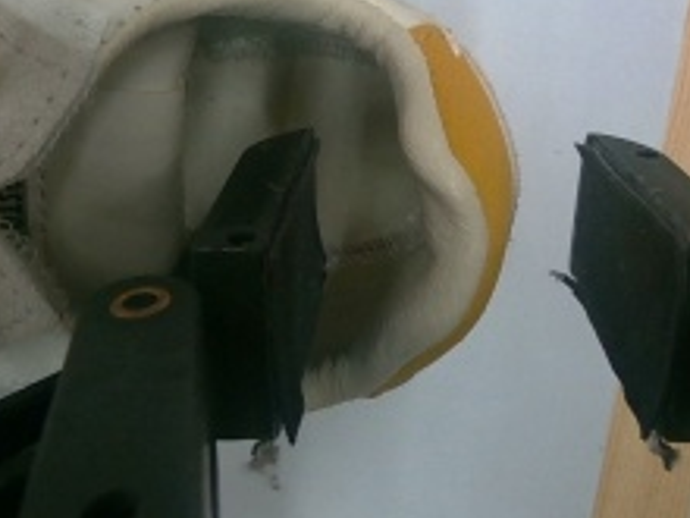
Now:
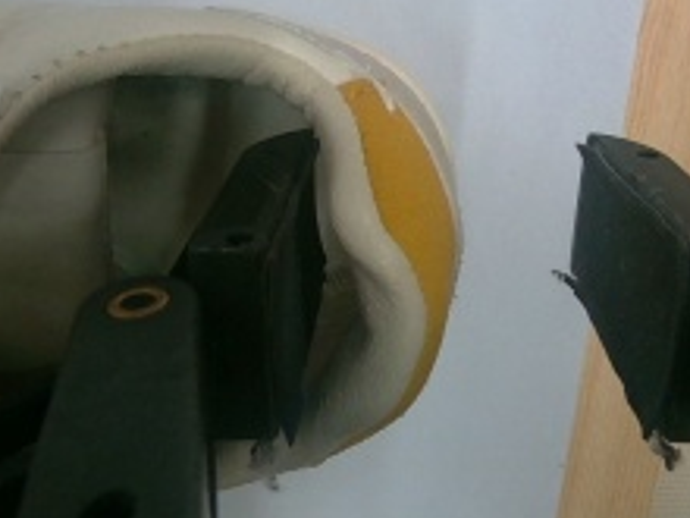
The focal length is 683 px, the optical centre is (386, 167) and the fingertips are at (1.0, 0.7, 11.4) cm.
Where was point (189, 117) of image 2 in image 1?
[260, 70]
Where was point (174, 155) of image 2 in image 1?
[244, 105]
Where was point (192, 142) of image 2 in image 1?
[262, 95]
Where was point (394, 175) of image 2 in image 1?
[460, 108]
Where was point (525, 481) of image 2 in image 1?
[563, 464]
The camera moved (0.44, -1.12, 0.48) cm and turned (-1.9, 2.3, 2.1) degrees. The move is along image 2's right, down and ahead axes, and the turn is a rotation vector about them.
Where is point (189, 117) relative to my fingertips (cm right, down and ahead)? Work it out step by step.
Same point in image 1: (260, 70)
Lens distortion: small
Corrected for the turn = (260, 70) rotated by (1.9, -2.3, -2.1) degrees = (227, 51)
Shift in y = 51 - 117 = -66 px
Pixels from centre = 51 - 167 = -116 px
Depth = (focal length · move down - pixels from centre · move ahead) / shift = (683 · (-1.12) - (-116) · 0.48) / (-66) = (-764.96 - (-55.68)) / (-66) = -709.28 / (-66) = 10.7 cm
Right of the camera = (x - centre x) · depth / focal length = (189 - 386) · 10.7 / 683 = -3.1 cm
Down from the camera = (y - centre y) · depth / focal length = (117 - 167) · 10.7 / 683 = -0.8 cm
Offset = (right, down, depth) - fingertips = (-3.1, -0.8, 10.7) - (1.0, 0.7, 11.4) = (-4.1, -1.5, -0.7) cm
Would the fingertips close on that exact spot? maybe
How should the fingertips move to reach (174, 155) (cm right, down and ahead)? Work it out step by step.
Same point in image 1: (244, 105)
Lens distortion: small
Corrected for the turn = (244, 105) rotated by (1.9, -2.3, -2.1) degrees = (212, 87)
Shift in y = 87 - 155 = -68 px
Pixels from centre = 87 - 167 = -80 px
Depth = (focal length · move down - pixels from centre · move ahead) / shift = (683 · (-1.12) - (-80) · 0.48) / (-68) = (-764.96 - (-38.4)) / (-68) = -726.56 / (-68) = 10.7 cm
Right of the camera = (x - centre x) · depth / focal length = (174 - 386) · 10.7 / 683 = -3.3 cm
Down from the camera = (y - centre y) · depth / focal length = (155 - 167) · 10.7 / 683 = -0.2 cm
Offset = (right, down, depth) - fingertips = (-3.3, -0.2, 10.7) - (1.0, 0.7, 11.4) = (-4.3, -0.9, -0.7) cm
Would the fingertips close on that exact spot? maybe
